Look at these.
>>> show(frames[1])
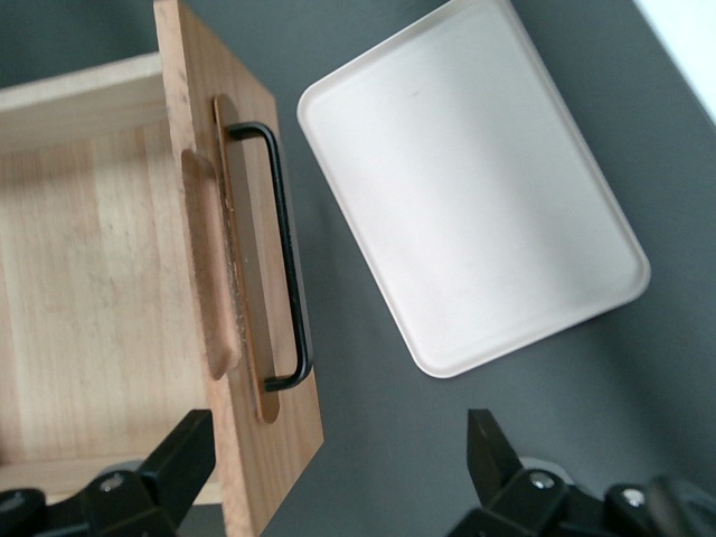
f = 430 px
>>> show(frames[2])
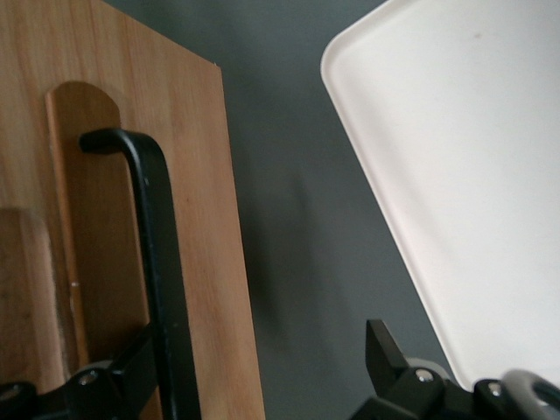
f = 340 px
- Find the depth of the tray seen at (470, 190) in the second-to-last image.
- ~48.6 cm
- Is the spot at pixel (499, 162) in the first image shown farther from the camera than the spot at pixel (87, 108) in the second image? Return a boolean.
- true
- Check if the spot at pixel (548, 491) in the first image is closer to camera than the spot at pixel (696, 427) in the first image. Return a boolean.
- true
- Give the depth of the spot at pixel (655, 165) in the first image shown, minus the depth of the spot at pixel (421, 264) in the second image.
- 13.1 cm
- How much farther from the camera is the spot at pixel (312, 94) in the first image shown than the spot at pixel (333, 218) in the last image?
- 16.4 cm
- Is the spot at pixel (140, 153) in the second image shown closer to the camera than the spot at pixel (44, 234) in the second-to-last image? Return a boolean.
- true
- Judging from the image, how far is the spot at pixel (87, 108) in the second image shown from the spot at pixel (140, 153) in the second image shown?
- ~3.7 cm
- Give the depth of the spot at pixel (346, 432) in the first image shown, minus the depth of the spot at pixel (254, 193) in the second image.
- 12.2 cm
